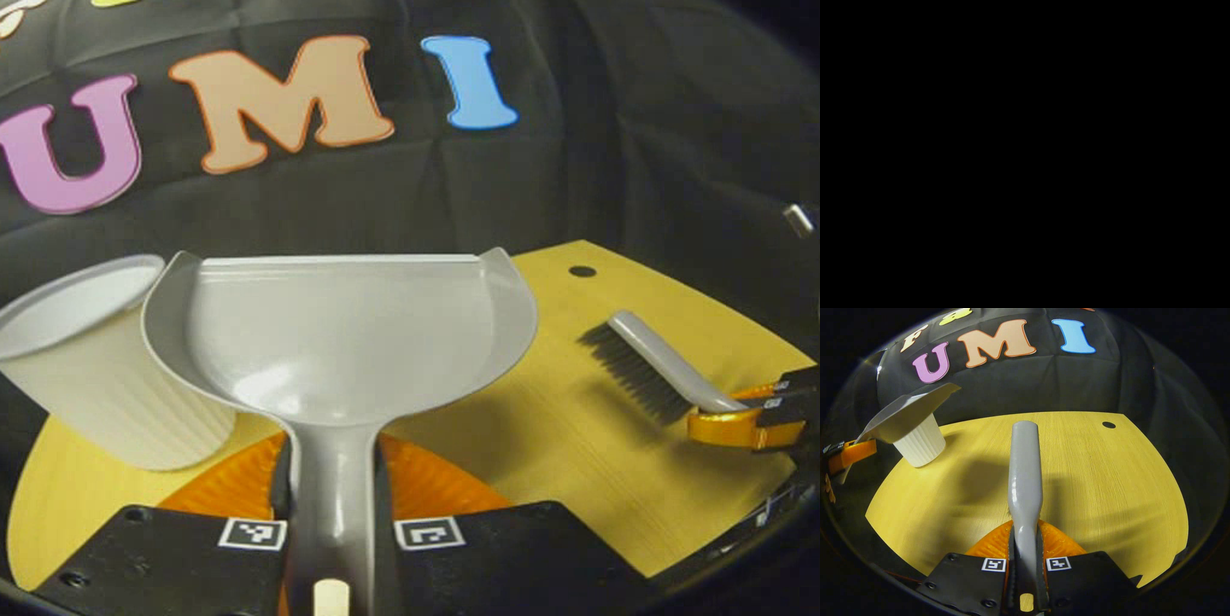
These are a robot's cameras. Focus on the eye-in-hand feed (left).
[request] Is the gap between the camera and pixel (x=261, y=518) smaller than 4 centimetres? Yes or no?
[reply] No.
